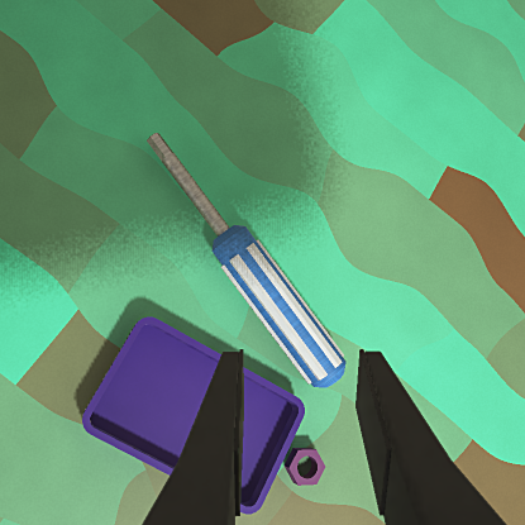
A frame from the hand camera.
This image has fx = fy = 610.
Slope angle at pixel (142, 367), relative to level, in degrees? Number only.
0
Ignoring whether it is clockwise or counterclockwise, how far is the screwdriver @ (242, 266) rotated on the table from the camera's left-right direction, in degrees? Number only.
52
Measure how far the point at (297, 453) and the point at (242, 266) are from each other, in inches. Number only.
2.9
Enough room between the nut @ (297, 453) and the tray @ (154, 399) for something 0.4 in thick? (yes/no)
No.
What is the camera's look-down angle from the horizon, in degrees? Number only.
72
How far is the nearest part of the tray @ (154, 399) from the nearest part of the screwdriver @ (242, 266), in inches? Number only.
0.3
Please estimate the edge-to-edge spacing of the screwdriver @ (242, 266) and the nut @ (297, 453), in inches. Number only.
0.9
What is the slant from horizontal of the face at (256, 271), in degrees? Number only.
7
